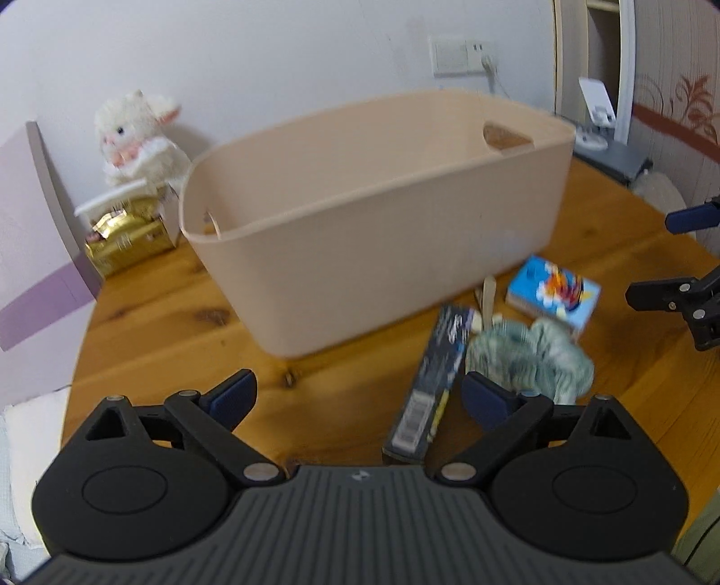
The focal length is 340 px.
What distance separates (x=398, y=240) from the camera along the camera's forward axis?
181mm

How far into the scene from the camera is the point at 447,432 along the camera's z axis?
181 mm

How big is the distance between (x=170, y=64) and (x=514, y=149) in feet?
1.807

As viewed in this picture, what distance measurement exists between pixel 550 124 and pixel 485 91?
1.756 feet

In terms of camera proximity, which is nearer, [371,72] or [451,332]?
[451,332]

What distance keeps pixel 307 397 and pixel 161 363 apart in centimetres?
14.5

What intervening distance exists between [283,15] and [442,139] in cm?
38.2

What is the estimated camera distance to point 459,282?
234 millimetres

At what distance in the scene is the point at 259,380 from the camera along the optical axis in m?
0.230

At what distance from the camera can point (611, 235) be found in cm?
28.2

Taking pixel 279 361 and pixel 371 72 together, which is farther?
pixel 371 72

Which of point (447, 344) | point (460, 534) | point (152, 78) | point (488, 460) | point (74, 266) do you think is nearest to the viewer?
point (460, 534)

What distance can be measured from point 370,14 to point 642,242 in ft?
1.894

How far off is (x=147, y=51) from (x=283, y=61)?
9.93 inches

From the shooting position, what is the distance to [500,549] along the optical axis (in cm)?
3.7

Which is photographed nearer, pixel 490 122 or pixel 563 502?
pixel 563 502

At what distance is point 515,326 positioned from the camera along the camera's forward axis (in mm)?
199

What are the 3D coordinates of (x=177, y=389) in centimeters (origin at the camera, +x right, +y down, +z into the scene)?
(-14.7, 7.7, 23.3)

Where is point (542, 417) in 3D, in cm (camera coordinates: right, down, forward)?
(5.0, 3.4, 7.9)

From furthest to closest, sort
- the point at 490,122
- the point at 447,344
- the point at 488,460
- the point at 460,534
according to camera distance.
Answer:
the point at 490,122
the point at 447,344
the point at 488,460
the point at 460,534

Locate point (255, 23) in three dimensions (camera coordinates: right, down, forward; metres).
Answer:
(-0.180, -0.461, 0.414)

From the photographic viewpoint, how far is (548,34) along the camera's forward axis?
22.03 inches

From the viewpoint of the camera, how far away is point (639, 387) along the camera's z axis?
0.548ft
